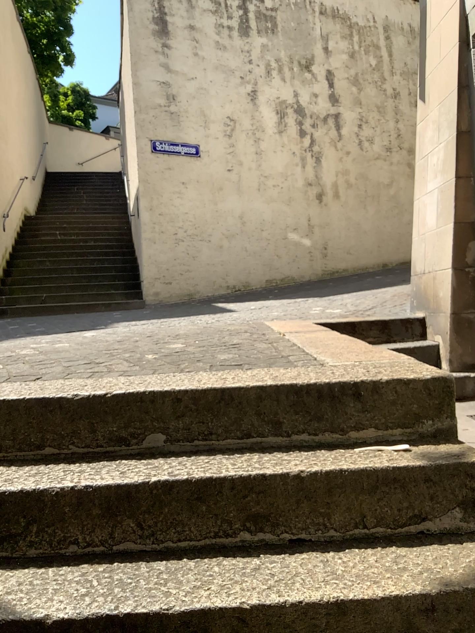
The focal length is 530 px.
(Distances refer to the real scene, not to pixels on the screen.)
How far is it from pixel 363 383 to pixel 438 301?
2339mm

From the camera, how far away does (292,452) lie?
1532 millimetres

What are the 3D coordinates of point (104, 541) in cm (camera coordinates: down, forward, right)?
(58, 136, -34)

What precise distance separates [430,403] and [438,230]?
96.2 inches

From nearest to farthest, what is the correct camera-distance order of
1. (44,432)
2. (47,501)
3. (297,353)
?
(47,501)
(44,432)
(297,353)

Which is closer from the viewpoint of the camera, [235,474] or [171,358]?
[235,474]

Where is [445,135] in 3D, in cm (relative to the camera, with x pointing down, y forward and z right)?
(-121, 361, 140)

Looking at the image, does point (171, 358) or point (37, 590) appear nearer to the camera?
point (37, 590)

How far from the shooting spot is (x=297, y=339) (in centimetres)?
247

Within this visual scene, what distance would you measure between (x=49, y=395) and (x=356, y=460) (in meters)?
0.92

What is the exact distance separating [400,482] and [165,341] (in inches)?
60.7

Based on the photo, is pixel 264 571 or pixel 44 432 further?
pixel 44 432

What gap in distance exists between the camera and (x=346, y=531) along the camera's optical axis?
1382 mm

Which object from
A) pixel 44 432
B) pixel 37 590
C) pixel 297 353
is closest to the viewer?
pixel 37 590

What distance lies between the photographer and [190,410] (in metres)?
1.61

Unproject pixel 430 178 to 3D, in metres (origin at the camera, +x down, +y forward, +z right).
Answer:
(-0.97, 3.76, 1.36)

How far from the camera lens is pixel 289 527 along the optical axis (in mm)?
1381

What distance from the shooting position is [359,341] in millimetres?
2270

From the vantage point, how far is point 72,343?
8.77 ft

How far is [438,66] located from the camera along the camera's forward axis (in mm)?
3609

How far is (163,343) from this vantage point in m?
2.61

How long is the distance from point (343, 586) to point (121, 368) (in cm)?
117

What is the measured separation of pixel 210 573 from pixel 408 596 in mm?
435
